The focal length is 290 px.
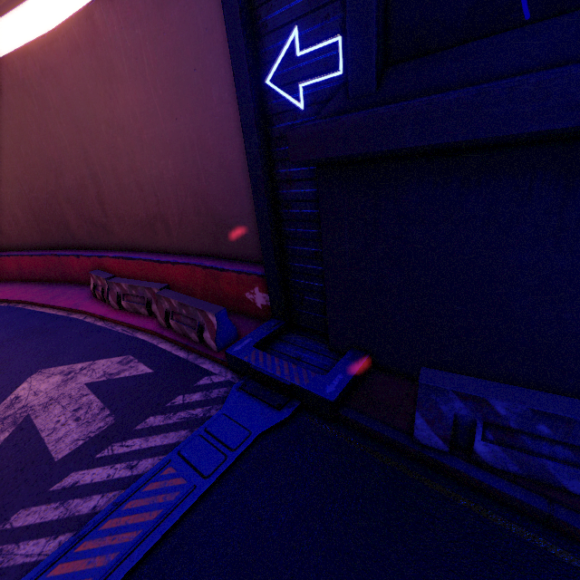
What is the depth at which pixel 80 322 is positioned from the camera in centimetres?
881

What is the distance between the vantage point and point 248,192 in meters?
6.70

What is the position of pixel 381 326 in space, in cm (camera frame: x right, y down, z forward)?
(151, 61, 480)

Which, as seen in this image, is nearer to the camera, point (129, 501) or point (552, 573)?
point (552, 573)

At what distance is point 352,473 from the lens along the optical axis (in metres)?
3.70

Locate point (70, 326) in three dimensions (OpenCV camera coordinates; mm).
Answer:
(-6518, 1089, 8602)

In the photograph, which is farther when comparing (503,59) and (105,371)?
(105,371)

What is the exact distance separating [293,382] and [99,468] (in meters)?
3.04

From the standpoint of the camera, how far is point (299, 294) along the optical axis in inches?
244

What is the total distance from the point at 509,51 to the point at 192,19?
5889 millimetres

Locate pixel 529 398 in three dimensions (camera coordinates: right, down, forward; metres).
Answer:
(2.60, 1.17, 3.14)

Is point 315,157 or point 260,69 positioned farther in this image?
point 260,69

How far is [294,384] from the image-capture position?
4684 mm

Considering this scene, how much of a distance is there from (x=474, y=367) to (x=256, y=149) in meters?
4.92

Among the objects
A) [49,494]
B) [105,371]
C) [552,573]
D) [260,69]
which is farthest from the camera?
[105,371]

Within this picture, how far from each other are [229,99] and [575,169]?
585 centimetres

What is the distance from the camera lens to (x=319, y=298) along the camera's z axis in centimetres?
588

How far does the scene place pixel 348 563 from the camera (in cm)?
289

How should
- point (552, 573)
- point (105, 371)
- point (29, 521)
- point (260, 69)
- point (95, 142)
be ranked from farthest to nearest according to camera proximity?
point (95, 142) > point (105, 371) > point (260, 69) > point (29, 521) > point (552, 573)

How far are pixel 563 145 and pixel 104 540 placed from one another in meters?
6.29

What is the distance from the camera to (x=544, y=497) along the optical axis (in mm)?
3043

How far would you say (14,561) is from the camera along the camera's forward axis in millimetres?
3246

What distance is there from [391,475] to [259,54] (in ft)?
21.1
